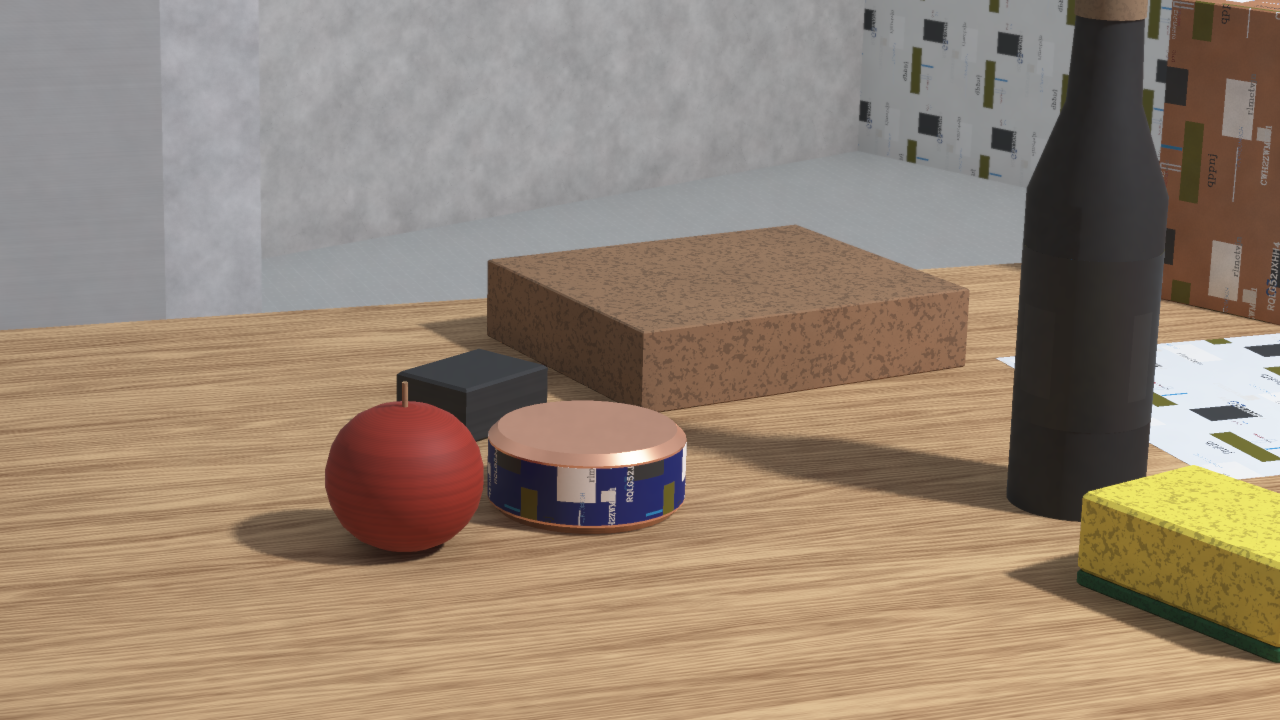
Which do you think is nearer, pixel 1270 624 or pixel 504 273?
pixel 1270 624

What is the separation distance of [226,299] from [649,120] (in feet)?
5.024

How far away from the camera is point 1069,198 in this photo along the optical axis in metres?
1.159

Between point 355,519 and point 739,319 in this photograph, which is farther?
point 739,319

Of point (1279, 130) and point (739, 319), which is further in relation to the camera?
point (1279, 130)

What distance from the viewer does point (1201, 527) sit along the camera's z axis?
1.070 metres

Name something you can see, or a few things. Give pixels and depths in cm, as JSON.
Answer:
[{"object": "can", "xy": [586, 466], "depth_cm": 114.9}, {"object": "box", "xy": [725, 316], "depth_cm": 134.5}]

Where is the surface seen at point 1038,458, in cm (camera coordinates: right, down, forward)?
(17.1, 4.2, 119.4)

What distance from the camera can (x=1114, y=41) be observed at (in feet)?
3.777

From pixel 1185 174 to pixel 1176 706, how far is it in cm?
59.6

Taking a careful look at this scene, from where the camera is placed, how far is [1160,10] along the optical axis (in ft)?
16.948

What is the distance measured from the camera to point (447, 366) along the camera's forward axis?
4.263 ft

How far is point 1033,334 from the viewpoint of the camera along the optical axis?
118.4cm

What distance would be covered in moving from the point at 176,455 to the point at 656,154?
414.6 centimetres

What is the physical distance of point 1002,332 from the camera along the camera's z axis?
1489 millimetres

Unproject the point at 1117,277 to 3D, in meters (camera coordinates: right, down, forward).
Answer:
(0.200, -0.035, 1.163)

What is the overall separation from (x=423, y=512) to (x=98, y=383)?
0.307 meters

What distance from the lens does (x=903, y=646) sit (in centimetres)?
104.9
